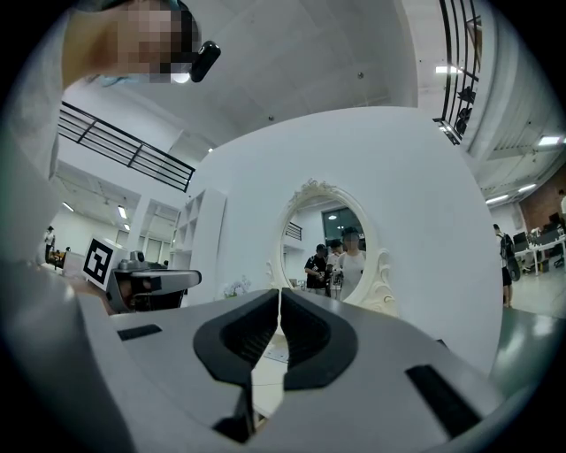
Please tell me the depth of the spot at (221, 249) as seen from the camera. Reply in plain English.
The spot at (221, 249) has a depth from the camera of 45.8in.
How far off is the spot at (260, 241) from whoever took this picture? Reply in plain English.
In camera coordinates, the spot at (260, 241) has a depth of 34.8in.
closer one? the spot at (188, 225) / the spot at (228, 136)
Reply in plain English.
Looking at the spot at (188, 225) and the spot at (228, 136), what sits nearer the lens is the spot at (188, 225).
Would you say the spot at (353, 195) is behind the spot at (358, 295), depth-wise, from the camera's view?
Yes.
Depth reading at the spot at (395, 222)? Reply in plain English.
The spot at (395, 222) has a depth from the camera of 18.3in.
